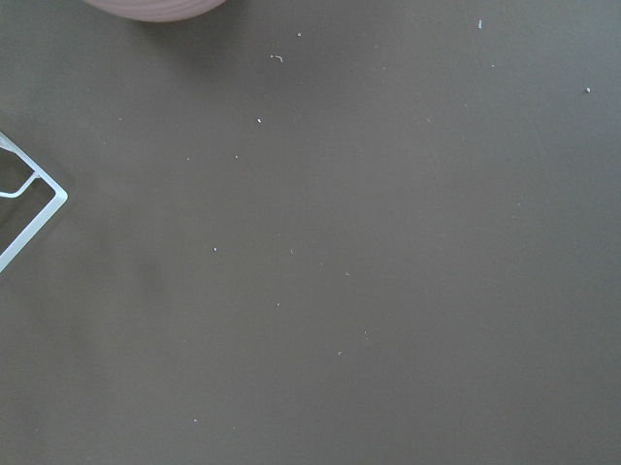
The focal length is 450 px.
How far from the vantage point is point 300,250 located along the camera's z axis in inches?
13.75

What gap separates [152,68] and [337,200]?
186 millimetres

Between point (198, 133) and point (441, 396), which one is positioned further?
point (198, 133)

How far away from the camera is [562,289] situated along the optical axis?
0.338 m

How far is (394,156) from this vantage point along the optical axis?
35.3 cm

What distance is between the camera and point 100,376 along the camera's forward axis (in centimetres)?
34.6

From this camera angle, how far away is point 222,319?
34.7cm

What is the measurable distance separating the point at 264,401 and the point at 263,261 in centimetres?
10.6

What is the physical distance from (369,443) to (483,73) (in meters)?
0.299

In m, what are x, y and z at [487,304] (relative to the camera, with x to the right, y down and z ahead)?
(0.133, 0.052, 0.340)

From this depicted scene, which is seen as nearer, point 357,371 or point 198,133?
point 357,371

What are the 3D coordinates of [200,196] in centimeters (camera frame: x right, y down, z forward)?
(-8.7, -3.1, 35.6)

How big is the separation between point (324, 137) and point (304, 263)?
102 mm

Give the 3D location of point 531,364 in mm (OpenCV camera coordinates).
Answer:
(163, 96, 334)

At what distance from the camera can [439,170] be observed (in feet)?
1.151

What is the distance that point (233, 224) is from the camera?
1.158ft

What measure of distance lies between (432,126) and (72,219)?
294 mm

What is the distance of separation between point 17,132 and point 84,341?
0.180 metres

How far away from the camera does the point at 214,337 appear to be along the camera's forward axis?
34.5 centimetres

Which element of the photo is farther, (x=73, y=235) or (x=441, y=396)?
(x=73, y=235)

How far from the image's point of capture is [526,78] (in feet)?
1.165
